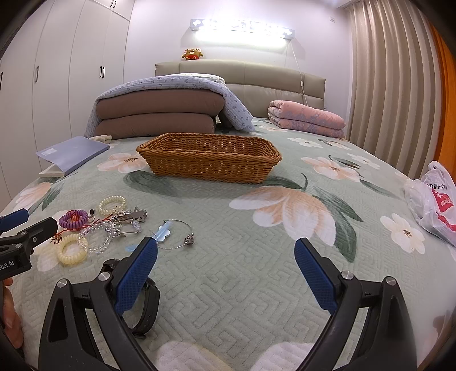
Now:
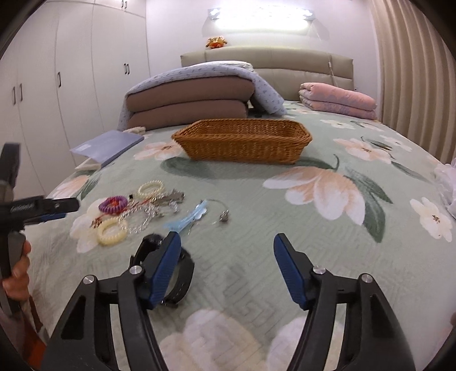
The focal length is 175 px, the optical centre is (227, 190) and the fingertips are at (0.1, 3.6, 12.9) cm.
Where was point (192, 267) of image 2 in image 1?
[158, 296]
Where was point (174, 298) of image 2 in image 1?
[141, 330]
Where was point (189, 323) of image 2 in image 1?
[160, 354]
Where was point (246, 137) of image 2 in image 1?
[213, 154]
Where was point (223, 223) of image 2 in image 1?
[187, 246]
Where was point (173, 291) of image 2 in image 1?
[140, 323]
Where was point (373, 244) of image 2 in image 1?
[345, 264]
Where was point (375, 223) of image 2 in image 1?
[346, 243]
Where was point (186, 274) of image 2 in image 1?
[151, 304]
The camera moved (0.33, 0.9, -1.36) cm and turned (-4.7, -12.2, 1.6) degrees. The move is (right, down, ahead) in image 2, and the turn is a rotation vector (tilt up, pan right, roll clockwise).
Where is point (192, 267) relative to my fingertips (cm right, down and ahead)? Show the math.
Same point in image 1: (158, 296)
Lens distortion: too large to triangulate
Estimated depth ≈ 14.5 cm
Right of the camera ≈ -3.1 cm
Down from the camera ≈ 7.0 cm
From the fingertips = (right, down, depth) − fingertips = (-3.1, 7.0, 14.5) − (0.1, 3.6, 12.9) = (-3.2, 3.4, 1.6) cm
Between the fingers? no
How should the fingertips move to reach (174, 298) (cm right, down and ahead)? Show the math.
Same point in image 1: (141, 330)
Lens distortion: too large to triangulate
Estimated depth ≈ 12.1 cm
Right of the camera ≈ -4.4 cm
Down from the camera ≈ 9.0 cm
From the fingertips = (right, down, depth) − fingertips = (-4.4, 9.0, 12.1) − (0.1, 3.6, 12.9) = (-4.5, 5.4, -0.8) cm
Between the fingers? no
